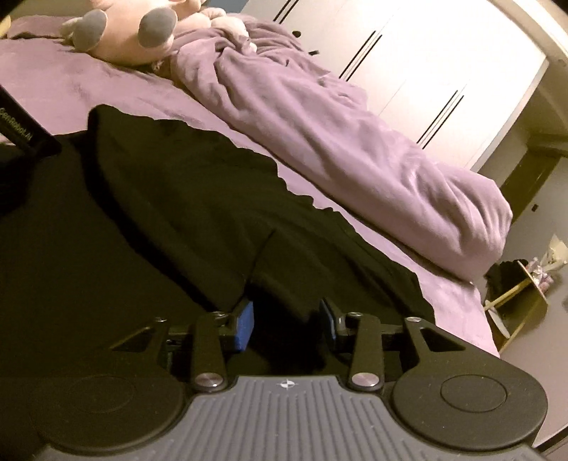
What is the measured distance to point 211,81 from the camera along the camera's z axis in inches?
19.83

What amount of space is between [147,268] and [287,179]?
301mm

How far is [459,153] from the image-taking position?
1.691 meters

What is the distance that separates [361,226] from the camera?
0.445m

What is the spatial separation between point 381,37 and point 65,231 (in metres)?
2.325

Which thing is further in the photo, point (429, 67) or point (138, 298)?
point (429, 67)

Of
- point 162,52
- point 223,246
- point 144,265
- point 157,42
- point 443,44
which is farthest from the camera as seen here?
point 443,44

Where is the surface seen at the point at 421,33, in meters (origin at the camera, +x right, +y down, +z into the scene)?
(1.070, -1.641, 1.407)

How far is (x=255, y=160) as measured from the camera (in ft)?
1.155

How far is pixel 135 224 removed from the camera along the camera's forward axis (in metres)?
0.150

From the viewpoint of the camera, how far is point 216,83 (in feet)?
1.648

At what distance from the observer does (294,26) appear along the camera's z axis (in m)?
1.718

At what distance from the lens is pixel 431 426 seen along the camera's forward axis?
0.121ft

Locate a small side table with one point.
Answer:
(525, 294)

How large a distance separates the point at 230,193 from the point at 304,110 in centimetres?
34.2

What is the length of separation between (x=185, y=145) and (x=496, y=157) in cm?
399.5

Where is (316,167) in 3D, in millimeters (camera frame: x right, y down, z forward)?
(51, -128, 455)

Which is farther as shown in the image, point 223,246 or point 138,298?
point 223,246
